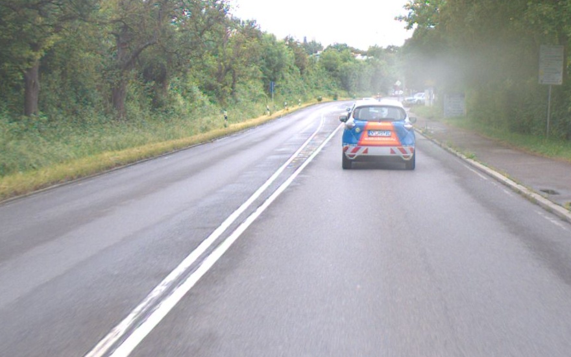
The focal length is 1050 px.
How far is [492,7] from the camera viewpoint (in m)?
32.3

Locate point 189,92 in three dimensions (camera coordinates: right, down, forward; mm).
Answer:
(-5980, -5155, 66500)

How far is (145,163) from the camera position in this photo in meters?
26.6

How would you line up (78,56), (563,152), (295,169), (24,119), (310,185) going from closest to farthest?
(310,185)
(295,169)
(563,152)
(24,119)
(78,56)

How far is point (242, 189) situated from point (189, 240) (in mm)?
6311

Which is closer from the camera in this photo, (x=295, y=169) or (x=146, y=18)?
(x=295, y=169)

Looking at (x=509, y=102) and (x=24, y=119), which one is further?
(x=509, y=102)

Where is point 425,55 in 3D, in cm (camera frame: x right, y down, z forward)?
(956, -801, 7109)

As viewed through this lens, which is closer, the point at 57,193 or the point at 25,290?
the point at 25,290

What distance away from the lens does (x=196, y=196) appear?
1662 cm

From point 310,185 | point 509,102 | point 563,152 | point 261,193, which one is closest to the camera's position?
point 261,193

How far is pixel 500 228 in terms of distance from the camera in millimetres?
12212

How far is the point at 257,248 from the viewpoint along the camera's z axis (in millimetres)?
10671

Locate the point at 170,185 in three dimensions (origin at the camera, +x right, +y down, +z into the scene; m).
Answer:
(-2.02, 0.12, 18.97)

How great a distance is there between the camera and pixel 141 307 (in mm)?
7623

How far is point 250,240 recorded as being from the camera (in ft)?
36.3

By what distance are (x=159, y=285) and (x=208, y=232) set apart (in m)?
3.23

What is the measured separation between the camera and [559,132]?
32703mm

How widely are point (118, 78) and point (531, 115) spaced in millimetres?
17754

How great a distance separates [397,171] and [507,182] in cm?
316

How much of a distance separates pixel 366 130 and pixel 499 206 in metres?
8.58

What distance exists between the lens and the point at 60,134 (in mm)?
32624

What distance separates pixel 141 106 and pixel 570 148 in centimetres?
2940
